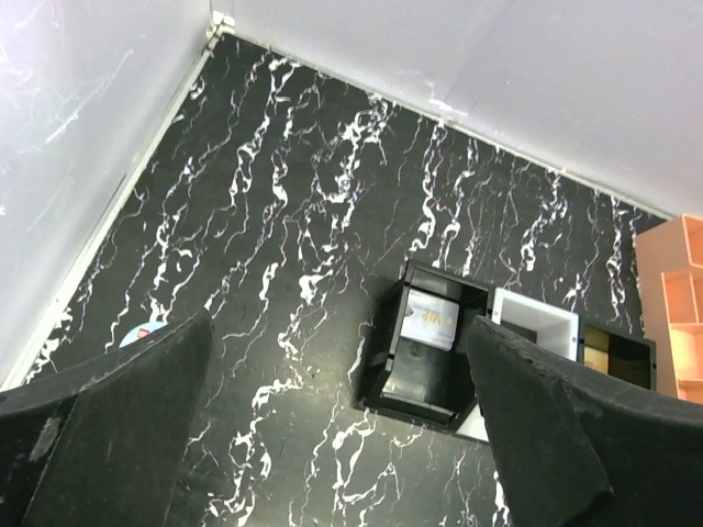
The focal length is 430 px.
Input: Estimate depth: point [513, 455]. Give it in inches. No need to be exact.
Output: Looks like 4 in.
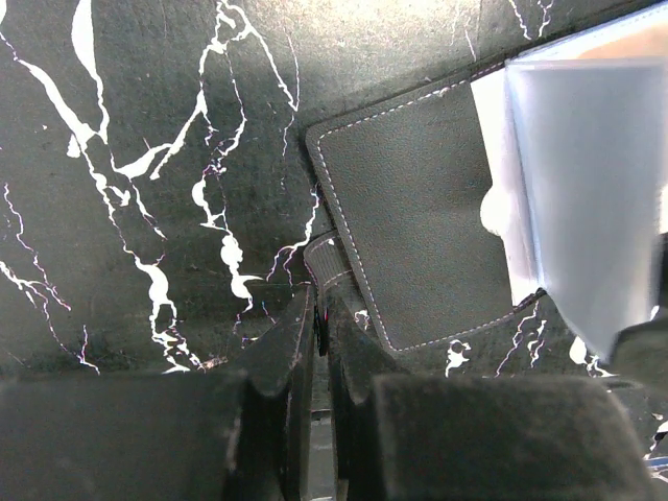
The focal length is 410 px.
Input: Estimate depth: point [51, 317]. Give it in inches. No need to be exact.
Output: Looks like 7 in.
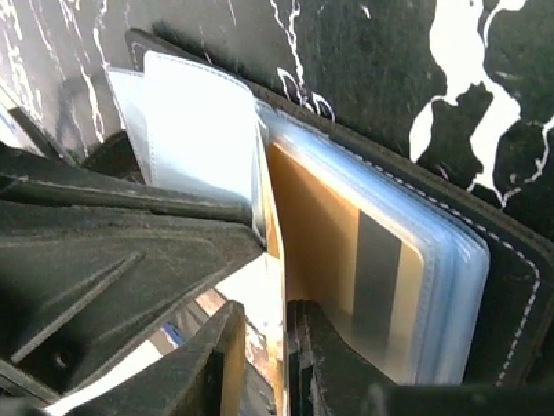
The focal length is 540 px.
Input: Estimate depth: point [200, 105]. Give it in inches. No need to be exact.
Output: Looks like 6 in.
